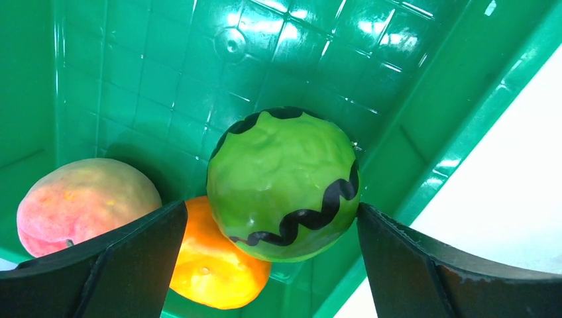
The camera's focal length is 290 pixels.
> Consider two statements: the red-peach fruit at (82, 202) is to the right of the orange fruit at (213, 271), and the red-peach fruit at (82, 202) is to the left of the orange fruit at (213, 271). Which statement holds, the first claim or the second claim?
The second claim.
> If the aim is to nudge the green fruit at (285, 179) so it ends up nearer the red-peach fruit at (82, 202), should the gripper contact the green fruit at (285, 179) on its left or right side from the camera's perspective?
Right.
